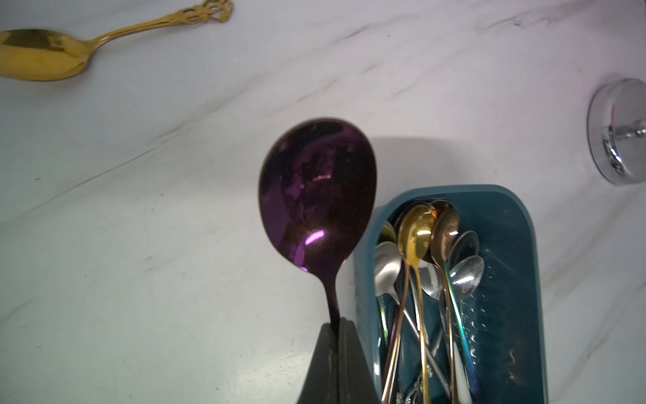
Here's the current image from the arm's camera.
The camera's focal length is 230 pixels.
Prompt: What's the range from the camera to point (456, 30)?
1. 2249 millimetres
2. 253 millimetres
3. 524 millimetres
4. 1086 millimetres
Response: 2

Prompt: What is the depth value of point (330, 94)?
1. 317 millimetres
2. 211 millimetres
Response: 2

Prompt: More than 100 millimetres between the camera and point (263, 138)?
1. Yes
2. No
Response: 1

Prompt: If I'm looking through this camera, how far away is point (287, 49)?
1. 848 millimetres
2. 1746 millimetres
3. 200 millimetres
4. 412 millimetres
Response: 3

